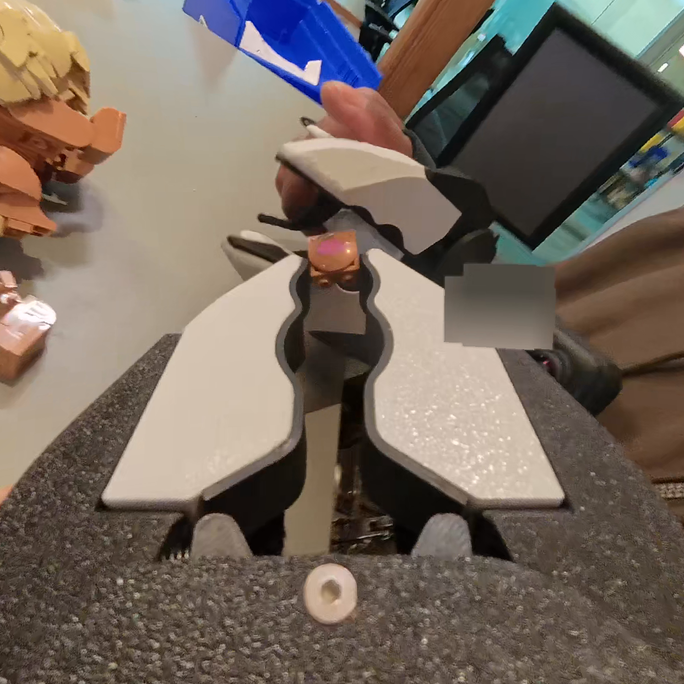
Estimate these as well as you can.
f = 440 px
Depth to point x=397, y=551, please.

The depth is 206 millimeters.

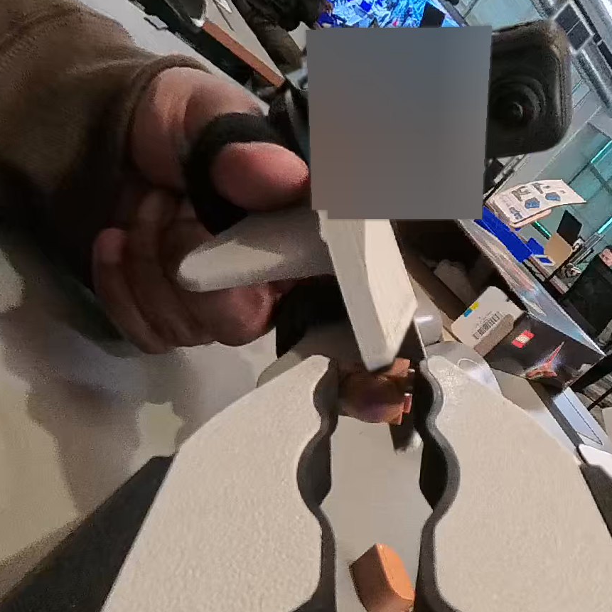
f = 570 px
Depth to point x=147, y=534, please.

The depth is 79 millimeters.

